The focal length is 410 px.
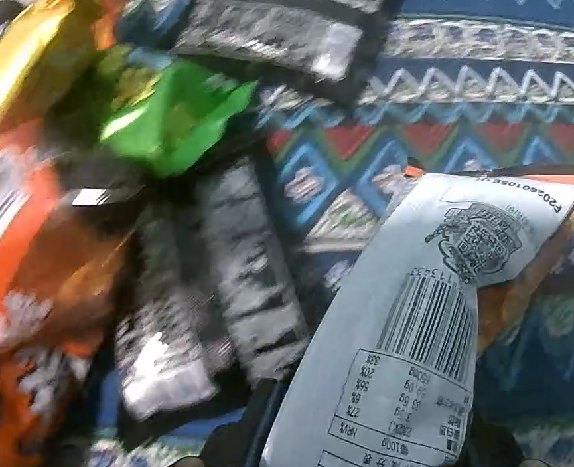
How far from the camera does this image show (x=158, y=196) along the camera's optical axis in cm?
15.1

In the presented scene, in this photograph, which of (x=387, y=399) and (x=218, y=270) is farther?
(x=218, y=270)

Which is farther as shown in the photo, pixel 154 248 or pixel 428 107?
pixel 428 107

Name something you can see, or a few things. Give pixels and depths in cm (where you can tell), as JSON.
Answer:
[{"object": "green pack", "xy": [168, 119], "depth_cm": 15.5}, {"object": "orange pack", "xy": [1, 292]}]

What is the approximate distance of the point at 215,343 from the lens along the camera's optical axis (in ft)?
0.420

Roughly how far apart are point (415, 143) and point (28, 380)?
7.41 inches

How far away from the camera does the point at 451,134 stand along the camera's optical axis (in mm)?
174

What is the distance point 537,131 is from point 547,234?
10.5cm

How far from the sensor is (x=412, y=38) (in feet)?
0.640

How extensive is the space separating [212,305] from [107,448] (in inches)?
3.12

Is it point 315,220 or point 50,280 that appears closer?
point 50,280

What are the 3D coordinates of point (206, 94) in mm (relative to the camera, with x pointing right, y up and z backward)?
(-38, 62, -175)

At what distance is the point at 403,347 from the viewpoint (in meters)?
0.073

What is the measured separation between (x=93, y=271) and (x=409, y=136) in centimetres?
14.1

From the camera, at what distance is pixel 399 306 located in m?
0.077

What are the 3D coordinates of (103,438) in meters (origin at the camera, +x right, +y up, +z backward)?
(-0.079, -0.079, -0.141)

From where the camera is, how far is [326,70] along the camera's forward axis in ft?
0.569

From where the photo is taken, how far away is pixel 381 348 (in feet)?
0.243
